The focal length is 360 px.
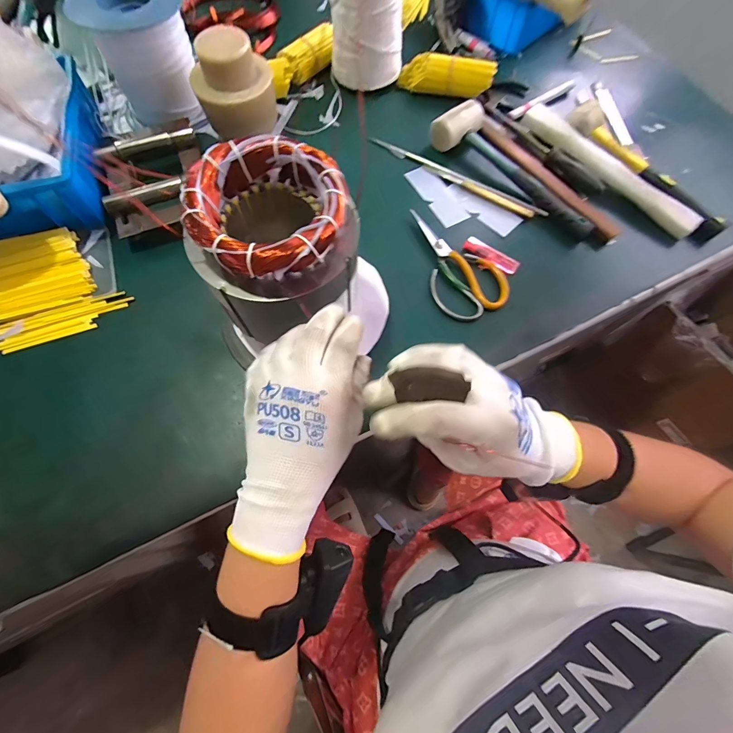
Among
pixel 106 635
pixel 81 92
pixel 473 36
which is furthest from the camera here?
pixel 106 635

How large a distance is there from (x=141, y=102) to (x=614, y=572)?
807 millimetres

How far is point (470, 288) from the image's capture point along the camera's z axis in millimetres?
479

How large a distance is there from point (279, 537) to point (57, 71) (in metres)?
0.618

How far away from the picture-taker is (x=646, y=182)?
533mm

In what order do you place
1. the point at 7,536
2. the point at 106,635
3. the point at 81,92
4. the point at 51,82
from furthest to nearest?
the point at 106,635, the point at 81,92, the point at 51,82, the point at 7,536

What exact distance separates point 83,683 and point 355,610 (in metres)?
0.976

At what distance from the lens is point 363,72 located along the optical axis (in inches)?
23.70

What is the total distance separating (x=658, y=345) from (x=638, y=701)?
939mm

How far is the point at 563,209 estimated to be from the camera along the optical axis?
510 millimetres

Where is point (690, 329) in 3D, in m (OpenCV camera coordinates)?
(0.751, -0.087, 0.828)

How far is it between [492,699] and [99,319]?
1.781 ft

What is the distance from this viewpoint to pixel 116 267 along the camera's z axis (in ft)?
1.584

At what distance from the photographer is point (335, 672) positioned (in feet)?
1.593

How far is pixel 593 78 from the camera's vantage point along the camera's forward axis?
0.668 metres

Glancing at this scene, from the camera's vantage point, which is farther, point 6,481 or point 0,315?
point 0,315

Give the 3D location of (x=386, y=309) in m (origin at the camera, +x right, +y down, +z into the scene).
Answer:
(0.026, -0.073, 0.456)

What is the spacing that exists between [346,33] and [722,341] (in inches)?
53.74

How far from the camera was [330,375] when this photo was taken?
0.238 metres

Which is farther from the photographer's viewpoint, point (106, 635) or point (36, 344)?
point (106, 635)

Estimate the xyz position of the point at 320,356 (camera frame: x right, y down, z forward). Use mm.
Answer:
(-32, -7, 248)

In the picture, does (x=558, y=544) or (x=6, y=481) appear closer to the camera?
(x=6, y=481)

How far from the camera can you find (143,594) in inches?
42.63
